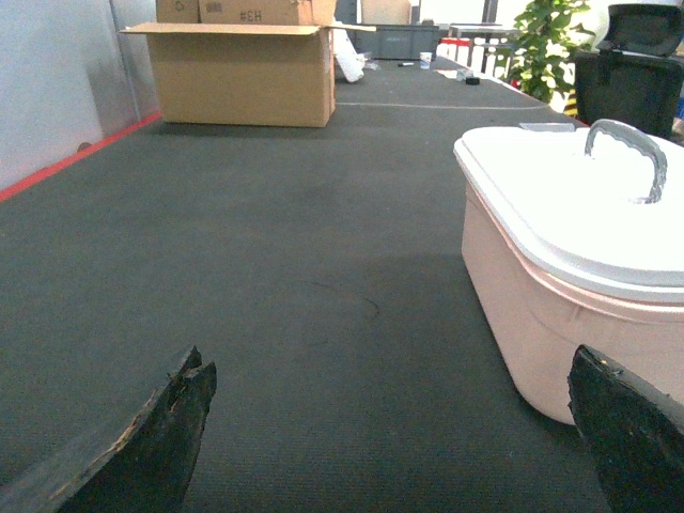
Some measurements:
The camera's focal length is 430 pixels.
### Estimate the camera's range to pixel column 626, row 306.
Approximately 0.244 meters.

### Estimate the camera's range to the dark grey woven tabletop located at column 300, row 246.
Approximately 0.597 meters.

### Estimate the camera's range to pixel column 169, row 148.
Approximately 0.990 meters.

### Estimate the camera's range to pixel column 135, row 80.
Approximately 1.204 meters.

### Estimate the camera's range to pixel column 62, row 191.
Approximately 0.764 meters.

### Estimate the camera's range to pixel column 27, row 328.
Approximately 0.439 meters.

